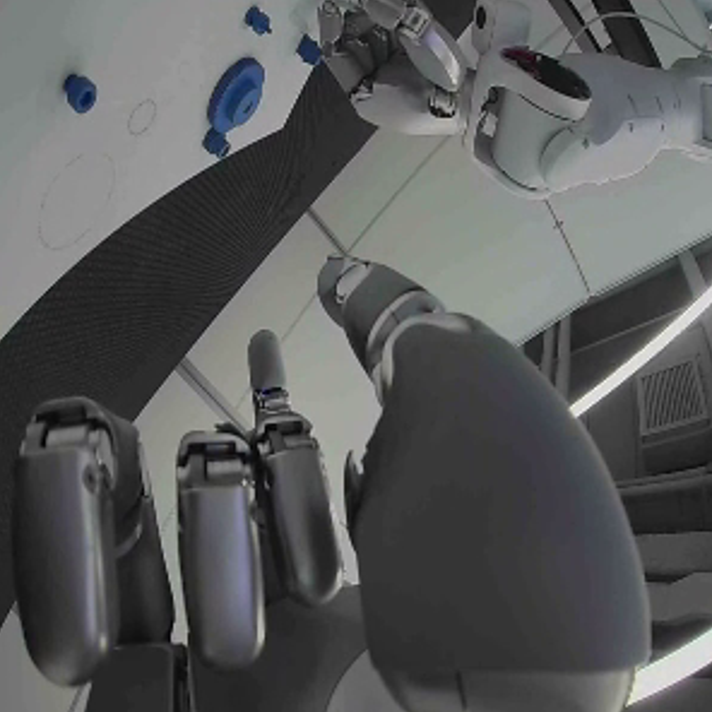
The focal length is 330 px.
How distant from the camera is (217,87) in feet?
0.755

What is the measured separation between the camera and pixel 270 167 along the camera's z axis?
0.523 metres

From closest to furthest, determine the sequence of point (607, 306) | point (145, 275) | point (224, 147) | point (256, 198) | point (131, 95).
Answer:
1. point (131, 95)
2. point (224, 147)
3. point (145, 275)
4. point (256, 198)
5. point (607, 306)

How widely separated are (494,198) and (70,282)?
1535mm

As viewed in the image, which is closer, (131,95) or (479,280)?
(131,95)

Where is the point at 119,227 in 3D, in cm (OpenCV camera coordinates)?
(-20.5, -9.6, 23.4)

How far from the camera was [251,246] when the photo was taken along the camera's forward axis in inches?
32.07

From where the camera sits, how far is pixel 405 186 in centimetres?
145.9

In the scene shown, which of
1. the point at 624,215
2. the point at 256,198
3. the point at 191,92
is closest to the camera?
the point at 191,92

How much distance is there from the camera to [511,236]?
1.389 m

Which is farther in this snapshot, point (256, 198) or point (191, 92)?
point (256, 198)

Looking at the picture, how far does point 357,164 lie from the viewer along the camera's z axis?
1.462m

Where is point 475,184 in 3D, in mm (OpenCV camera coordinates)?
(539, -640, 1369)

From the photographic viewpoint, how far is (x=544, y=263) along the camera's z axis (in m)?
1.377

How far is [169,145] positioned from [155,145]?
2.0 cm

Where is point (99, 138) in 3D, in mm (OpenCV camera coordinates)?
(-161, -116, 154)

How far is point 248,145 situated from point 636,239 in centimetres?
169.5

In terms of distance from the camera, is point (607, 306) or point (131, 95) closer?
point (131, 95)

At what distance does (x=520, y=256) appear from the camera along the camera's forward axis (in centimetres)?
140.3

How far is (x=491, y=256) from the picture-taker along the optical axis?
56.80 inches

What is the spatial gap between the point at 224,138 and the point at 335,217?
129.9cm

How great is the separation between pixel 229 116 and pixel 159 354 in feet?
1.709

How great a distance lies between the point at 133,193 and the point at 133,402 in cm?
56.8
